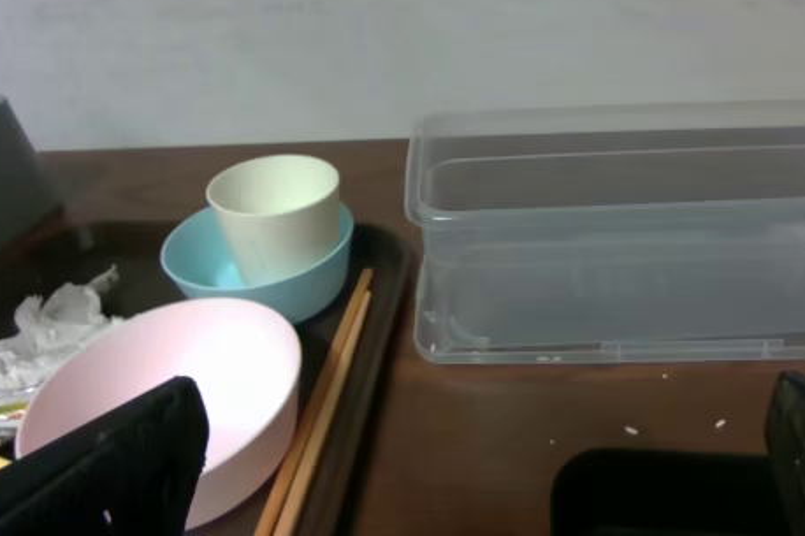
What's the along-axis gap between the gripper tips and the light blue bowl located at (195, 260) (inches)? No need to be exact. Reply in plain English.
To be level with the light blue bowl located at (195, 260), the gripper must still advance 10 inches.
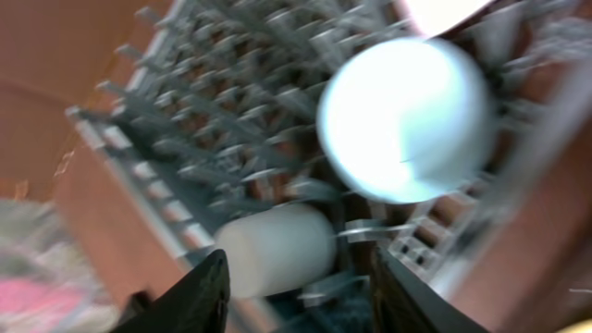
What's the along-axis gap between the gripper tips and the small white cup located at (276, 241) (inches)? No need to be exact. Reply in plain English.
To be level with the small white cup located at (276, 241), the gripper must still advance 4 inches.
